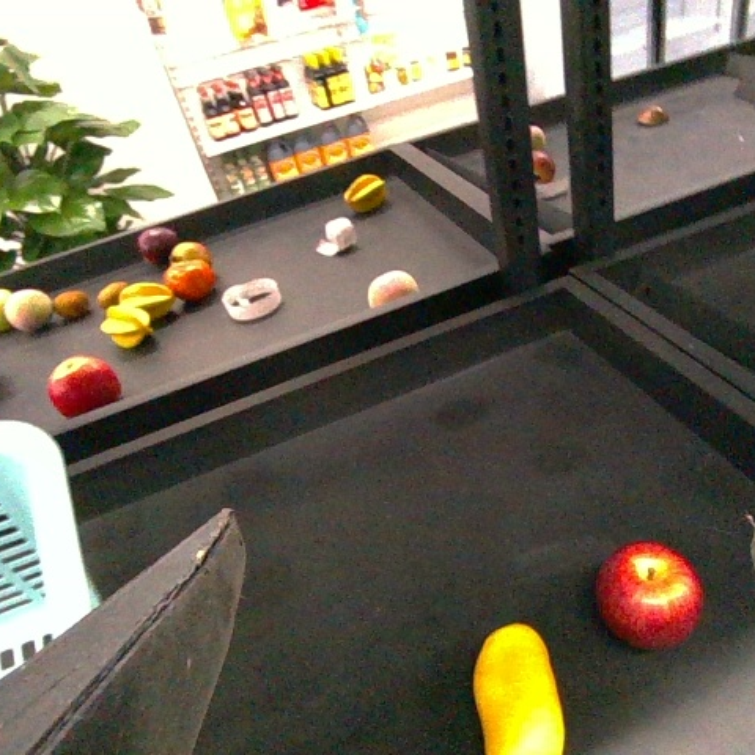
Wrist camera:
A card covers exactly one half of the image, right or left. Which half must it be if the red apple @ (650, 595) is hidden?
Answer:
right
Sliding the mango @ (516, 692) away from the red apple @ (650, 595)? Push it left or right, as the camera sees it?
Answer:
left
From which side should air be blown at the mango @ (516, 692) to move it away from the photo's middle, right or left?
Answer:
left
